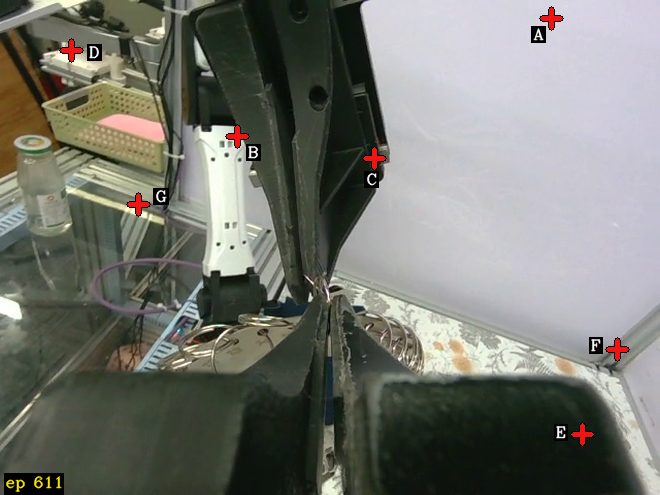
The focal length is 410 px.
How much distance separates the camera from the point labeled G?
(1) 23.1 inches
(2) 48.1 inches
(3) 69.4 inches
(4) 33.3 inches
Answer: (4) 33.3 inches
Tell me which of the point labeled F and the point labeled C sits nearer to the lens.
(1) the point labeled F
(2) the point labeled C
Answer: (2) the point labeled C
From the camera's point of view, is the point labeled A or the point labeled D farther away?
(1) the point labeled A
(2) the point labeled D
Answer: (2) the point labeled D
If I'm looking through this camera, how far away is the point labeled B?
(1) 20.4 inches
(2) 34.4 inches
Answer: (1) 20.4 inches
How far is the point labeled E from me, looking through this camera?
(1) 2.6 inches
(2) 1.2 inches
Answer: (2) 1.2 inches
